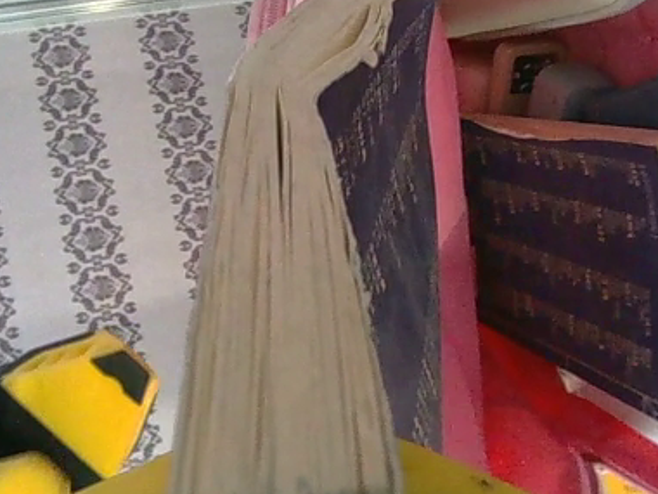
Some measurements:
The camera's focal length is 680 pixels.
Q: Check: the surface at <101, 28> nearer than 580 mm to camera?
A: no
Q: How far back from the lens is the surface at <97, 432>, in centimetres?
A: The depth is 25.5 cm.
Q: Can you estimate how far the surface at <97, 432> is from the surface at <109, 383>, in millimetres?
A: ~23 mm
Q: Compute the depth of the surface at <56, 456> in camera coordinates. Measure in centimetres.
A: Maybe 26.3 cm.
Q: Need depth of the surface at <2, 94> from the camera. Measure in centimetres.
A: Its depth is about 80.7 cm.
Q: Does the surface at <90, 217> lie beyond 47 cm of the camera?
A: yes
